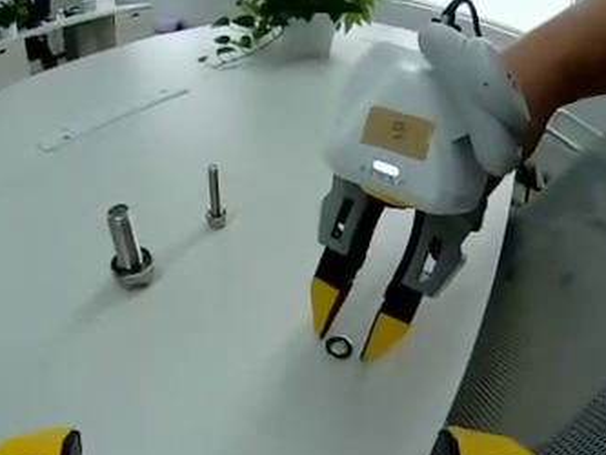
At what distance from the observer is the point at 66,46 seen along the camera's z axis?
2682 millimetres

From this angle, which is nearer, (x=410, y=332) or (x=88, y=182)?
(x=410, y=332)

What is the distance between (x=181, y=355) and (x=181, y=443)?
0.06m

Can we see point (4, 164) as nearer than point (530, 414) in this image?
No

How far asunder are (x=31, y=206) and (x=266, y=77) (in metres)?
0.56

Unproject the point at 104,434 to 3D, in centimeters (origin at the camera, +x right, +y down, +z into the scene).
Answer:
(-11.5, 12.1, 18.1)

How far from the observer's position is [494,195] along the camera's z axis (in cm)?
46.7

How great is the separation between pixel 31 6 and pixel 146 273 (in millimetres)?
3671

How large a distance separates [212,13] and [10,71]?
1971 millimetres

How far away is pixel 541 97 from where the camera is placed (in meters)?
0.19

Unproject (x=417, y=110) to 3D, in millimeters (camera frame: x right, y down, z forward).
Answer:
(42, -42, 130)

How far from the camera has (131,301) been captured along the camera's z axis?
0.879 ft

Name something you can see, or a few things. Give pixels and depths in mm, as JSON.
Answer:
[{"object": "bolts", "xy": [130, 246], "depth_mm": 263}]

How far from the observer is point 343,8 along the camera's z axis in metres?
0.90

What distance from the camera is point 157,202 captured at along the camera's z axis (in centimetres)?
37.2

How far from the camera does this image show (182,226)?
1.133 feet

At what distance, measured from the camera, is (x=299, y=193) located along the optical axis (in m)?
0.41

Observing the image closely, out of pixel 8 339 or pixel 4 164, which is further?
pixel 4 164
